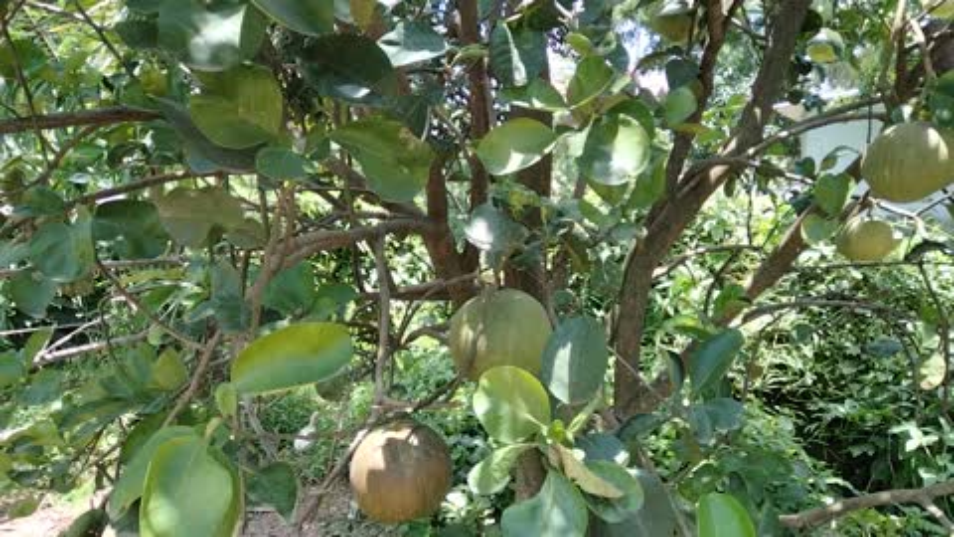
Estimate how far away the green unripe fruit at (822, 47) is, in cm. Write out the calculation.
Endpoints: (806, 45), (845, 45)
Actual size ≈ 5.8 cm
Apparent size = 845 - 806 = 39 px
Focal length ≈ 870 px
Distance = focal length * actual size / apparent size = 870 * 5.8 / 39 = 129.4 cm
